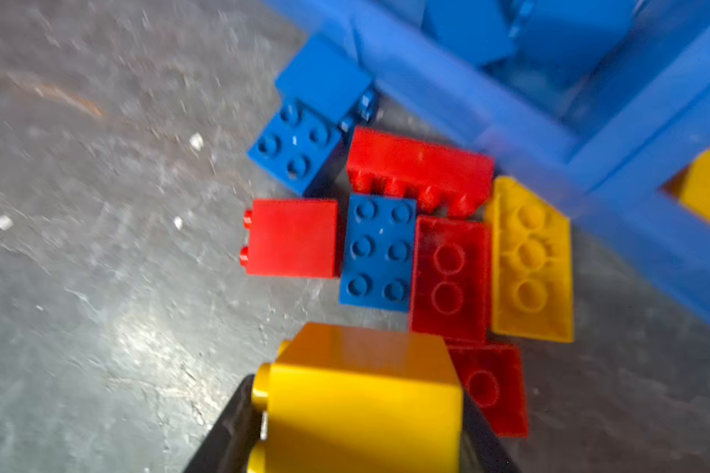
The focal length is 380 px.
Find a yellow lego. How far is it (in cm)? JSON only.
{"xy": [360, 392], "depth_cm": 7.6}
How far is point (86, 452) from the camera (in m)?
0.18
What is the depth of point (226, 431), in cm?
7.5
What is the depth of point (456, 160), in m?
0.17
